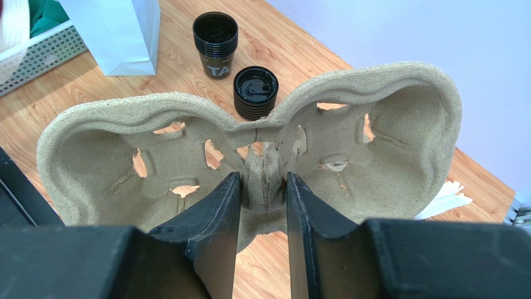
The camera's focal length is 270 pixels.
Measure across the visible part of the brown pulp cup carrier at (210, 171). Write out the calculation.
Real size ≈ 21.2 cm
Edges: (49, 192), (456, 140)
Apparent size = √((456 − 49)² + (192 − 140)²) = 410 px
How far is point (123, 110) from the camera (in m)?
0.121
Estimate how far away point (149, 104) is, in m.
0.121
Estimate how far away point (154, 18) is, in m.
0.615
